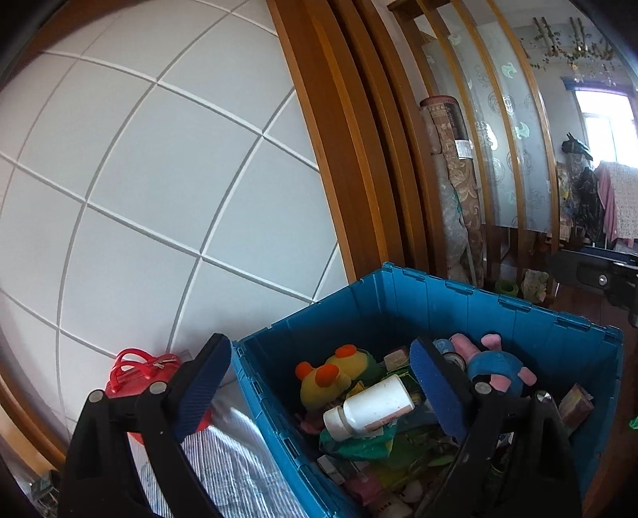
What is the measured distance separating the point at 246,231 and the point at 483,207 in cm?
122.4

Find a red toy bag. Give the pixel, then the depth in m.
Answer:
[135,370], 0.504 m

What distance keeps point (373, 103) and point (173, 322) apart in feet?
3.23

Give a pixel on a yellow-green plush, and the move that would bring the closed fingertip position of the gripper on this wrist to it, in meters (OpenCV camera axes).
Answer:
[335, 375], offset (0.031, 0.154, 0.282)

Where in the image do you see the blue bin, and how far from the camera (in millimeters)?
(478, 295), 363 millimeters

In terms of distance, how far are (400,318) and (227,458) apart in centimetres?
58.3

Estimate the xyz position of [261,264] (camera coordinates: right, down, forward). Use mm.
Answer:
(-180, -18, 764)

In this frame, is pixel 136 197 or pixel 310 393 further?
pixel 136 197

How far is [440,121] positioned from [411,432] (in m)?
1.20

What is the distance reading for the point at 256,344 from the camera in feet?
1.52

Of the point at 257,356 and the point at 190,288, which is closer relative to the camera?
the point at 257,356

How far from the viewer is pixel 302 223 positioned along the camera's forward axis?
2.648ft

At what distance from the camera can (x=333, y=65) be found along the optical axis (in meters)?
0.60

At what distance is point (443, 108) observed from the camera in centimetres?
85.4

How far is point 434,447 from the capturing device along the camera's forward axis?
0.23m

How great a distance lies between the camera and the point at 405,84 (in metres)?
0.73

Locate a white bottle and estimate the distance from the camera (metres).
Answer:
(370, 406), 0.243 metres

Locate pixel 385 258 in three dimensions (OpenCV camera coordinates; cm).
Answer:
(23.5, -4.2, 83.1)

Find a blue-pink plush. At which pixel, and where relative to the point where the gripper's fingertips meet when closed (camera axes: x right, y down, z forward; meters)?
(495, 366), offset (0.263, 0.108, 0.143)

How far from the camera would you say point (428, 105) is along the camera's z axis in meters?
0.88

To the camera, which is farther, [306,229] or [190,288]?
[306,229]

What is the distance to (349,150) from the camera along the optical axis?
0.71 metres

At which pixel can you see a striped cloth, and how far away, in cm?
[239,458], 46.4 cm
